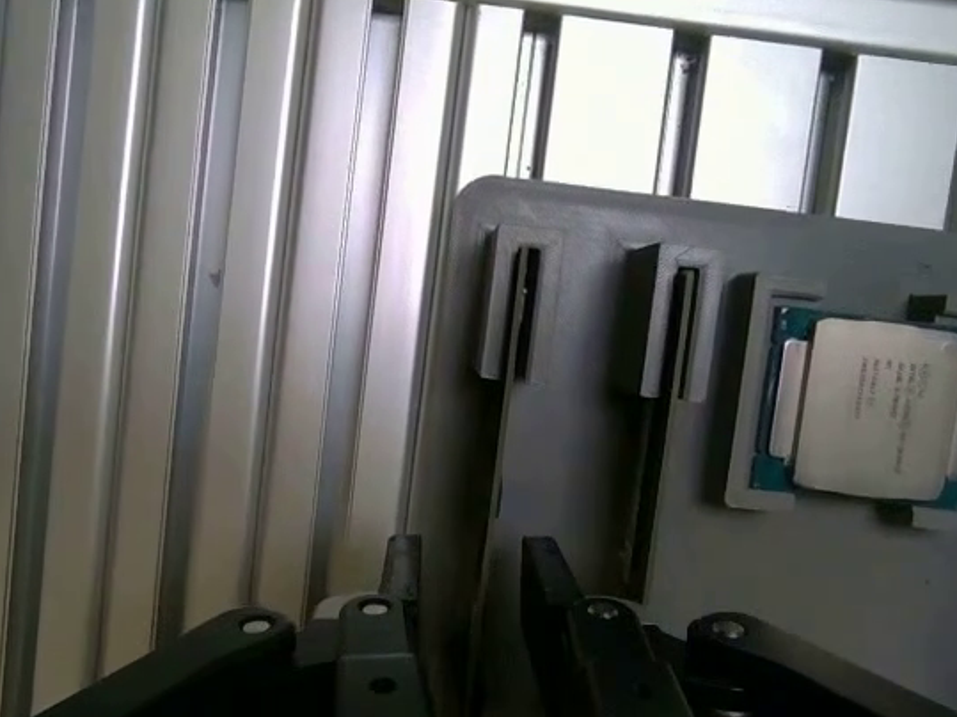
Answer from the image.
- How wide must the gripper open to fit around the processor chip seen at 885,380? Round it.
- 0.04 m
